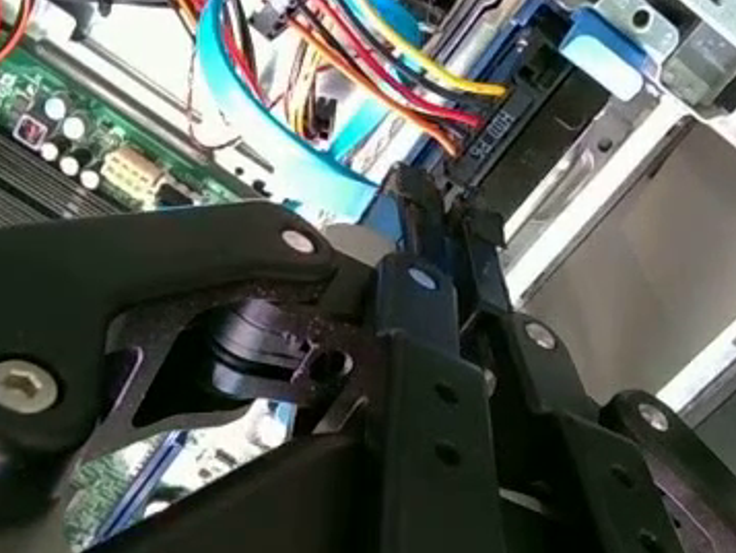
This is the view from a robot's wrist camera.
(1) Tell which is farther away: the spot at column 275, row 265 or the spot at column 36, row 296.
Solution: spot at column 275, row 265
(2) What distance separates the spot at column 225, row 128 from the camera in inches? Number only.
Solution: 12.8
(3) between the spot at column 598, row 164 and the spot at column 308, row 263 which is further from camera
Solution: spot at column 598, row 164
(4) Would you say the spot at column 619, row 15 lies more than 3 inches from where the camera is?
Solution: yes
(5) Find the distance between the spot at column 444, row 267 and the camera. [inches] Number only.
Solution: 5.5
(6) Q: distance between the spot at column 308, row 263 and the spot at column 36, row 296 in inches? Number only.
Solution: 1.5
